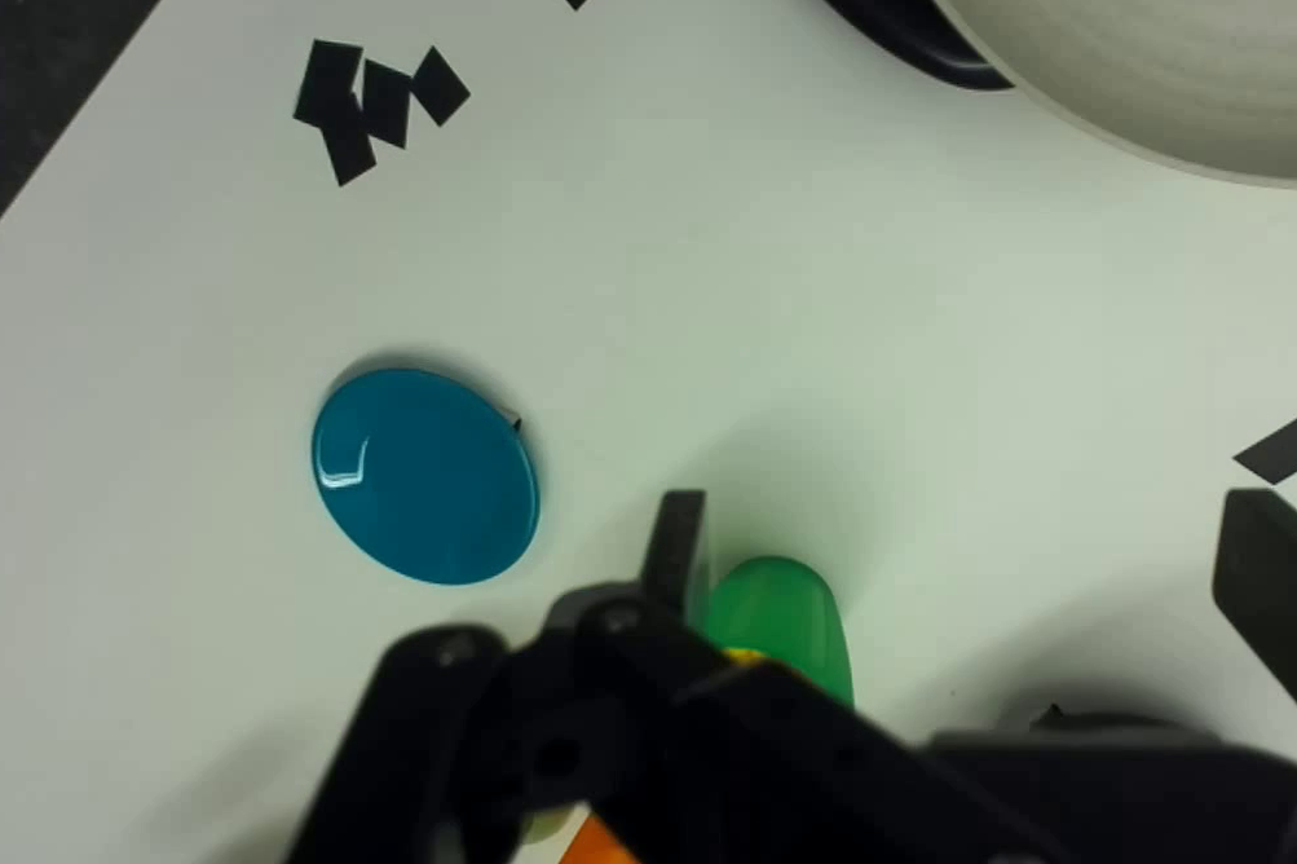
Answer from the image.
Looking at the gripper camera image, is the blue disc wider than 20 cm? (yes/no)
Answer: no
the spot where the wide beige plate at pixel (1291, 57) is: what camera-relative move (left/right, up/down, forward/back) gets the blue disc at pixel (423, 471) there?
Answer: 28.5 cm to the right / 12.3 cm up / 12.3 cm back
